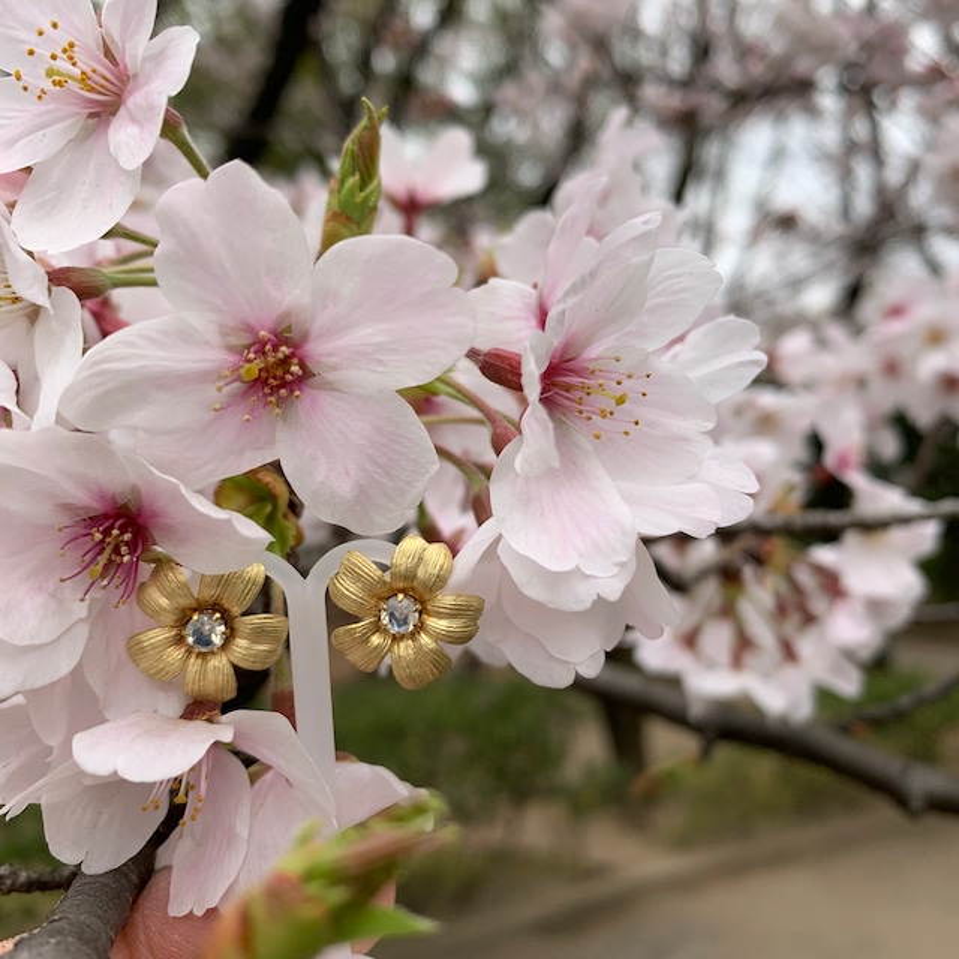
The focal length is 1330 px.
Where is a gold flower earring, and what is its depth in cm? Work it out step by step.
Pixel: (206, 630)
Edge pixels: (131, 637), (285, 636)
Size in the image = √((285 - 131)² + (637 - 636)²) = 154 px
True size ≈ 1.6 cm
Depth = focal length × true size / size in the image = 1330 × 1.6 / 154 = 13.8 cm
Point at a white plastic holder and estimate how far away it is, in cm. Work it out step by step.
Pixel: (316, 645)
Edge pixels: (319, 558), (343, 953)
Size in the image = √((343 - 319)² + (953 - 558)²) = 396 px
True size ≈ 4.2 cm
Depth = focal length × true size / size in the image = 1330 × 4.2 / 396 = 14.1 cm
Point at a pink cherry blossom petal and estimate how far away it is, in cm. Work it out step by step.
Pixel: (231, 249)
Edge pixels: (186, 182), (276, 319)
Size in the image = √((276 - 186)² + (319 - 182)²) = 164 px
True size ≈ 1.6 cm
Depth = focal length × true size / size in the image = 1330 × 1.6 / 164 = 13.0 cm
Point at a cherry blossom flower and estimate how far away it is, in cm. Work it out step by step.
Pixel: (282, 354)
Edge pixels: (120, 330), (432, 378)
Size in the image = √((432 - 120)² + (378 - 330)²) = 316 px
True size ≈ 3.2 cm
Depth = focal length × true size / size in the image = 1330 × 3.2 / 316 = 13.5 cm
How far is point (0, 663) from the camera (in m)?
0.133
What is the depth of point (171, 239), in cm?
13.0
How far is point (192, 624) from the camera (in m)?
0.135
